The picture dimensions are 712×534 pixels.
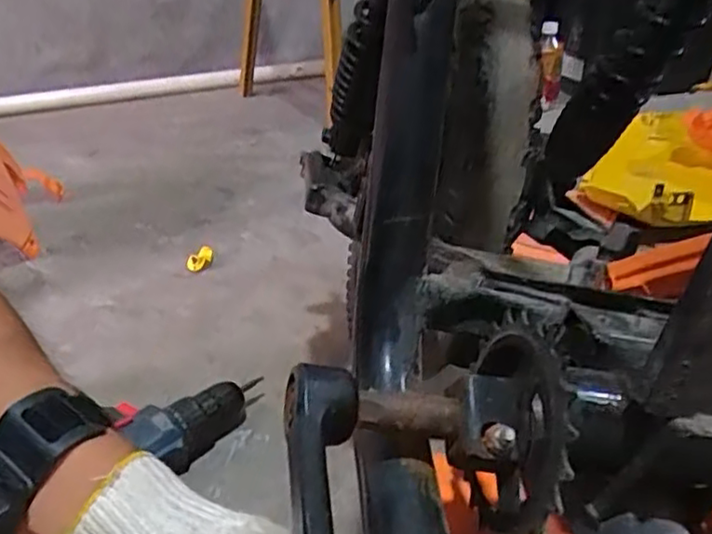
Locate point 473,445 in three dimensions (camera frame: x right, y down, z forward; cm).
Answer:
(4.2, 6.4, 23.8)

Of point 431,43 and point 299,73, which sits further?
point 299,73

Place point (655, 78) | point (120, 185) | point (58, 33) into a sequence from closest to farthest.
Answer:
point (655, 78), point (120, 185), point (58, 33)

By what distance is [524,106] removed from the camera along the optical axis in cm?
49.1

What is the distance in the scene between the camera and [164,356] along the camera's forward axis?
721 millimetres

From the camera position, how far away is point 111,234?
95.5cm

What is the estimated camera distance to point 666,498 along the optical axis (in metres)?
0.264

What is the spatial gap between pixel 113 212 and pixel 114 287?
0.232m

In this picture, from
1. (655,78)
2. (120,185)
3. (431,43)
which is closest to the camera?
(431,43)

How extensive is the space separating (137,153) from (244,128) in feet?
0.746

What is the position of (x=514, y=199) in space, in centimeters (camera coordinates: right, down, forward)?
(10.8, -4.6, 45.4)

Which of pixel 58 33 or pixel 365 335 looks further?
pixel 58 33

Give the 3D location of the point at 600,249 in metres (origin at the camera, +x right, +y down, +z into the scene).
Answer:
(0.170, -0.012, 0.467)

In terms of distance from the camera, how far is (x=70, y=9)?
1.303 metres

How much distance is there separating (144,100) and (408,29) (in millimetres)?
1061

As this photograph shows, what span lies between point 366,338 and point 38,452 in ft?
0.499

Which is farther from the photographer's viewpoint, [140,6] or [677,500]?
[140,6]

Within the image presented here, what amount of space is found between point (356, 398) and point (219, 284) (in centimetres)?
60.5

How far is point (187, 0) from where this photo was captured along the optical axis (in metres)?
1.309

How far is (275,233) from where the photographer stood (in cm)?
92.3

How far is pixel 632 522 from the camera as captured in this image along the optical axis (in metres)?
0.253

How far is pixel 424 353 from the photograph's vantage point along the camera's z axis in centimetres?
29.7

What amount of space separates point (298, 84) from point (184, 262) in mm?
662
